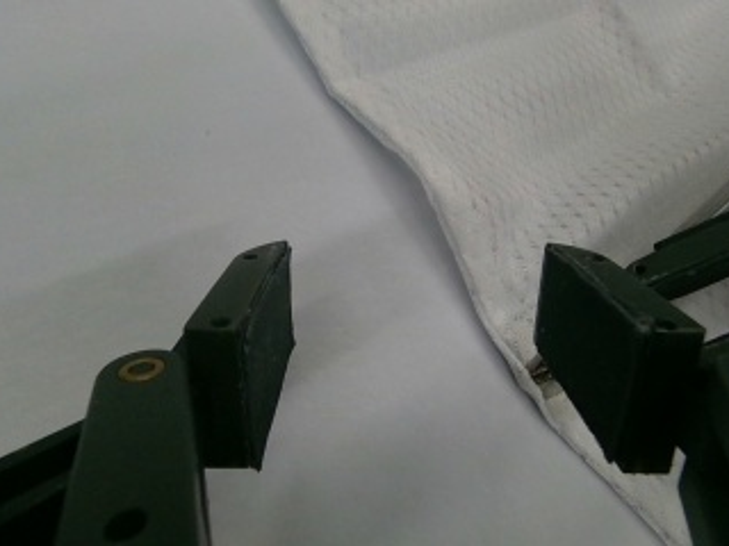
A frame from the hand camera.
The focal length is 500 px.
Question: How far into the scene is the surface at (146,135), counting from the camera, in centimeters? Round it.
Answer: 14 centimeters

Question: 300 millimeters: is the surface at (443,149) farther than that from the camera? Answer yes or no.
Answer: no

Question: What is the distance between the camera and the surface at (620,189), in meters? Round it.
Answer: 0.18 meters

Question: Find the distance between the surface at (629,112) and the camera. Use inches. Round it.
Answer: 8 inches

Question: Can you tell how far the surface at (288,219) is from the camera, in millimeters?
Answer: 141 millimeters

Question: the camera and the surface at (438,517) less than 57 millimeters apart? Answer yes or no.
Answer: no

